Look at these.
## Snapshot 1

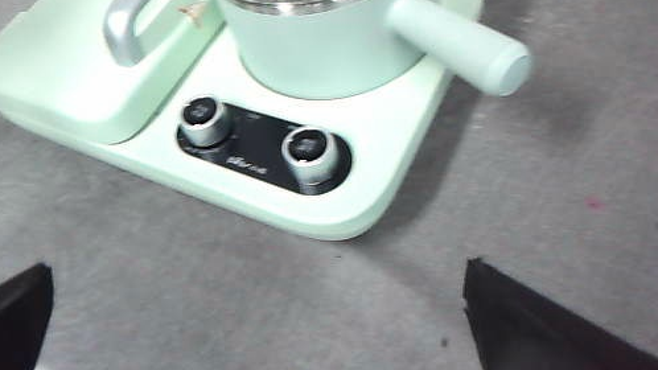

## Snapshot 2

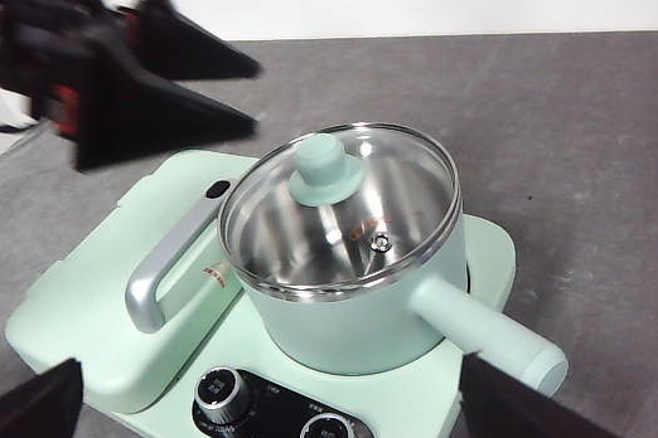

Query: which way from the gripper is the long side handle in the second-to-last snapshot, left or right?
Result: Left.
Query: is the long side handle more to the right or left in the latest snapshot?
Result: Right.
